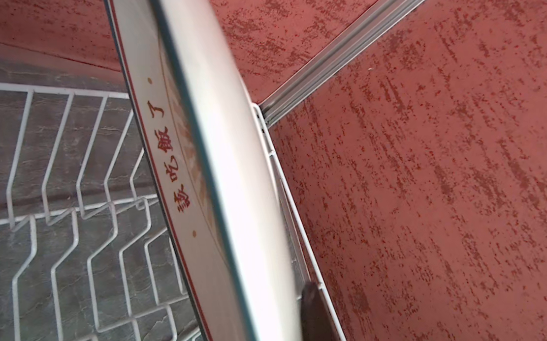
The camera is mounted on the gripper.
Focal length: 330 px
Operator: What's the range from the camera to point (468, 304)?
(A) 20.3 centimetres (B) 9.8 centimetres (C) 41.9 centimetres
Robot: C
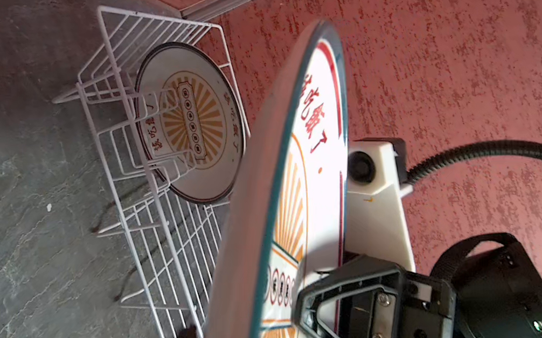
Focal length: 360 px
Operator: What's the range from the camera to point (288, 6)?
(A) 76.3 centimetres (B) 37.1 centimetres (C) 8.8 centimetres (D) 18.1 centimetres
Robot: A
